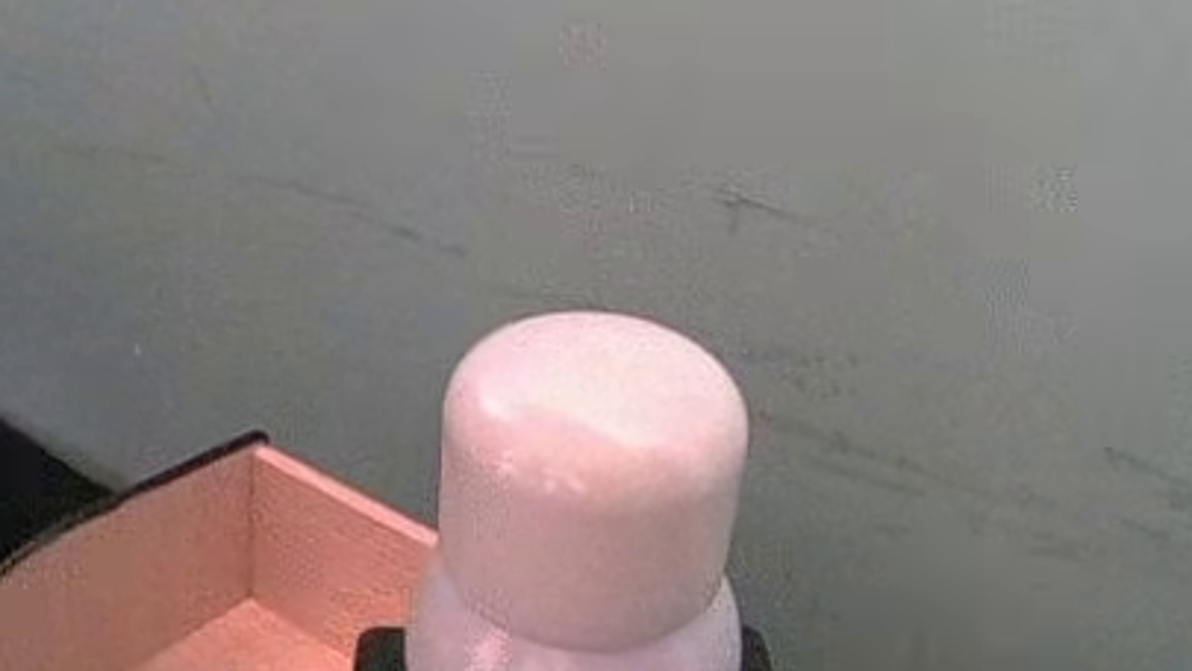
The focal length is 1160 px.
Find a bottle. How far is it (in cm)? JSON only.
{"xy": [575, 628], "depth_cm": 12.3}
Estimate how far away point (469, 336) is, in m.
0.394
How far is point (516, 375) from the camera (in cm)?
12.2
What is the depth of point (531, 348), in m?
0.126
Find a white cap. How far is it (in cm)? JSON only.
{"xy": [593, 439], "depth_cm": 11.6}
